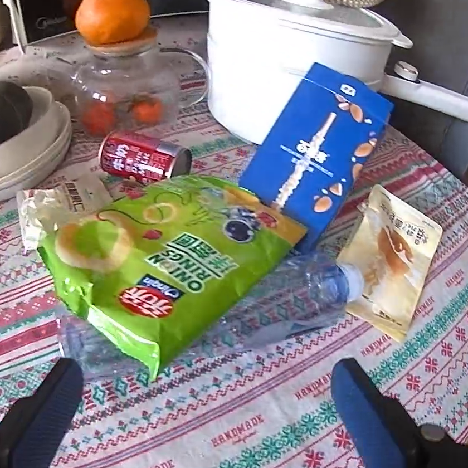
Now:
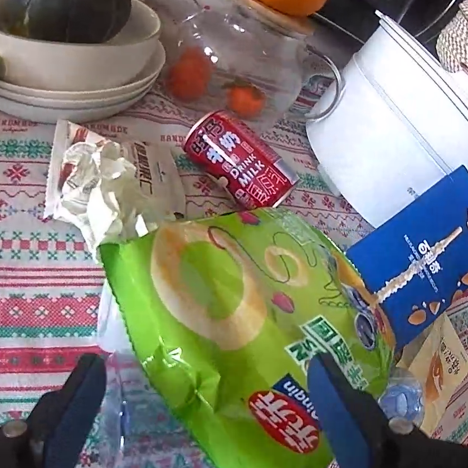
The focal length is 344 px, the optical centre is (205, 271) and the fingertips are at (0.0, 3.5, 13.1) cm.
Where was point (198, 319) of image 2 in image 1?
[84, 262]
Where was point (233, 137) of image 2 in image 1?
[123, 147]
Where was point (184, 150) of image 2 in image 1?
[105, 171]
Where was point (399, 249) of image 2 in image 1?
[281, 159]
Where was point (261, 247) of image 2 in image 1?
[142, 208]
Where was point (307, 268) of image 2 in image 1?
[180, 207]
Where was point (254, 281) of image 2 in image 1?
[127, 229]
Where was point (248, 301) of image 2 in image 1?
[120, 242]
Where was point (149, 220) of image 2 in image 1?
[59, 224]
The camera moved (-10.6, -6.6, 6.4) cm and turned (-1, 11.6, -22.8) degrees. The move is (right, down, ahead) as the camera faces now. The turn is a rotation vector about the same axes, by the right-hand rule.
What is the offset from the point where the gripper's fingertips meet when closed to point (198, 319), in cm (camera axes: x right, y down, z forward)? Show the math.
Match in image 1: (84, 262)
Lens distortion: small
Without the rotation = (84, 262) rotated by (1, -11.6, 22.8) degrees = (16, 190)
Shift in x = 16 - 198 = -182 px
Pixels from centre = 16 - 205 = -189 px
Depth = (focal length * move right - pixels from centre * move ahead) / shift = (344 * (-10.6) - (-189) * 6.4) / (-182) = (-3646.4 - (-1209.6)) / (-182) = -2436.8 / (-182) = 13.4 cm
Right of the camera = (x - centre x) * depth / focal length = (198 - 205) * 13.4 / 344 = -0.3 cm
Down from the camera = (y - centre y) * depth / focal length = (319 - 271) * 13.4 / 344 = 1.9 cm
From the fingertips = (right, down, depth) - fingertips = (-0.3, 1.9, 13.4) - (0.0, 3.5, 13.1) = (-0.3, -1.6, 0.3) cm
Between the fingers? maybe
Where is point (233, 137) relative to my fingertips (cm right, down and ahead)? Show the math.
Match in image 1: (123, 147)
Lens distortion: large, but it mostly cancels out here
Without the rotation = (123, 147) rotated by (1, -11.6, 22.8) degrees = (107, 95)
Shift in x = 107 - 233 = -126 px
Pixels from centre = 107 - 205 = -98 px
Depth = (focal length * move right - pixels from centre * move ahead) / shift = (344 * (-10.6) - (-98) * 6.4) / (-126) = (-3646.4 - (-627.2)) / (-126) = -3019.2 / (-126) = 24.0 cm
Right of the camera: about 2.1 cm
Down from the camera: about -9.9 cm
From the fingertips = (right, down, depth) - fingertips = (2.1, -9.9, 24.0) - (0.0, 3.5, 13.1) = (2.1, -13.4, 10.9) cm
Between the fingers? no
